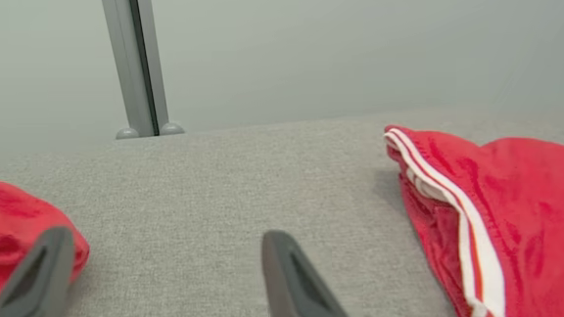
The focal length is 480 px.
* **depth to the spot at (524, 120):** 46 cm
* **the spot at (438, 168) depth:** 31 cm
* **measured depth of the spot at (147, 76):** 73 cm
* **the spot at (323, 73) depth from viewpoint:** 74 cm
* **distance between the spot at (524, 120) and the spot at (147, 76):** 49 cm
* **spatial distance the spot at (480, 45) to the spot at (323, 73):** 21 cm
* **the spot at (404, 296) range from camera:** 26 cm
* **range the spot at (404, 296) to the spot at (540, 154):** 14 cm
